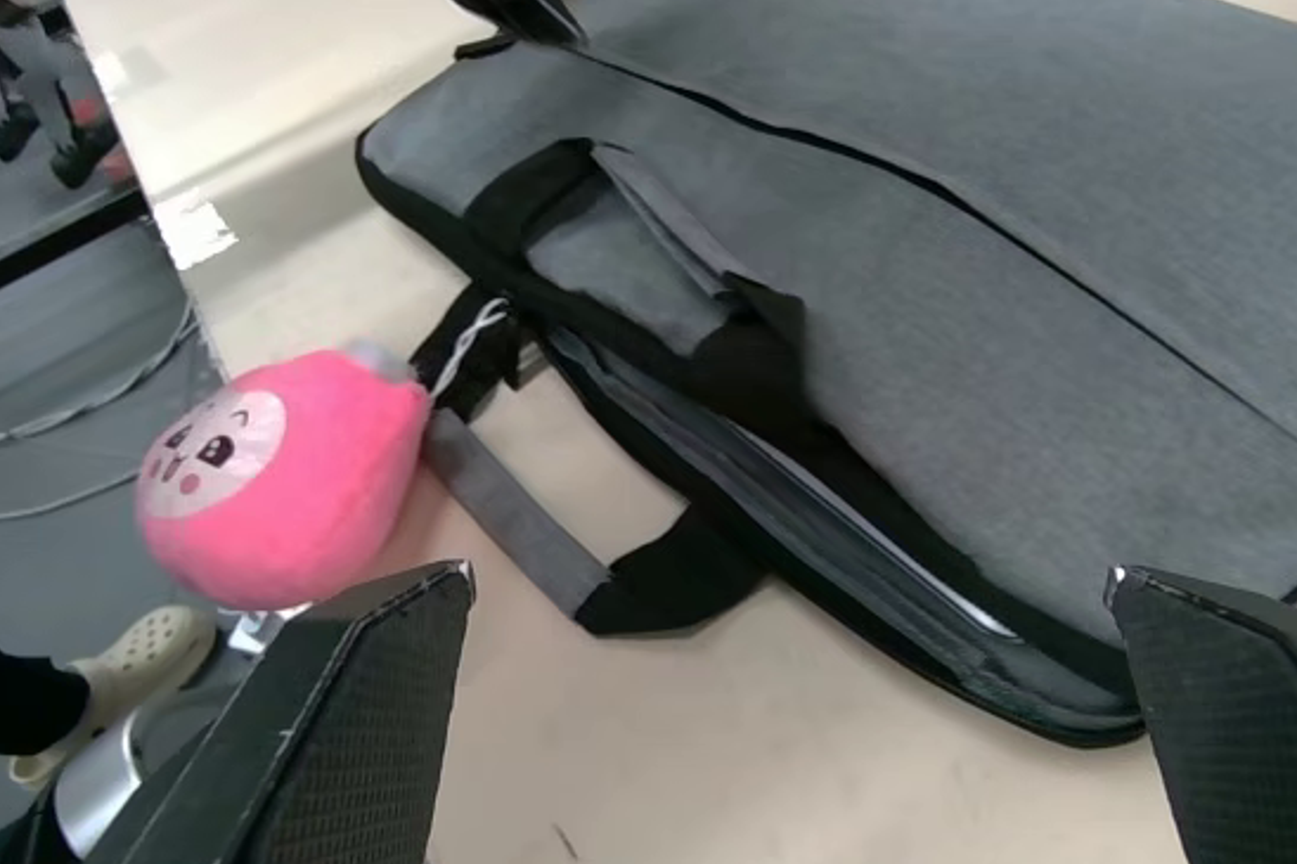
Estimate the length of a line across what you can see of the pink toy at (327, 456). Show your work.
True size ≈ 8.9 cm
Opposite edges: (167, 569), (421, 391)
Size in pixels = √((421 − 167)² + (569 − 391)²) = 310 px
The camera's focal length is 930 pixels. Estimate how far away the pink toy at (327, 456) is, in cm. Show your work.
Depth = focal length × true size / size in pixels = 930 × 8.9 / 310 = 26.7 cm
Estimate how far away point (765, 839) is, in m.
0.23
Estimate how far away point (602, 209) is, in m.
0.31
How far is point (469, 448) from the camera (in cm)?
31.2
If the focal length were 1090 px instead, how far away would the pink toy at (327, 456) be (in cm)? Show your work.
Depth = focal length × true size / size in pixels = 1090 × 8.9 / 310 = 31.3 cm
